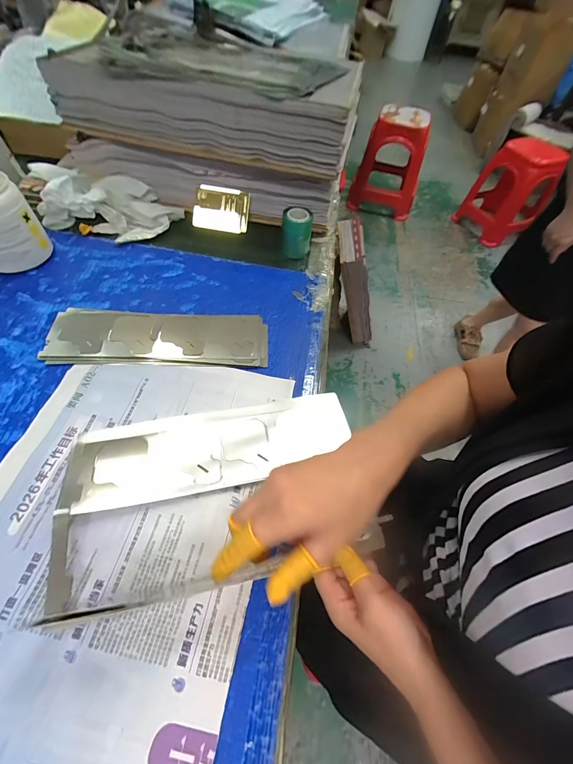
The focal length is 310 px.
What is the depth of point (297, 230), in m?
0.50
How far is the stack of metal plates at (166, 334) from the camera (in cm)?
41.9
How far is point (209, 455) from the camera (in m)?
0.34
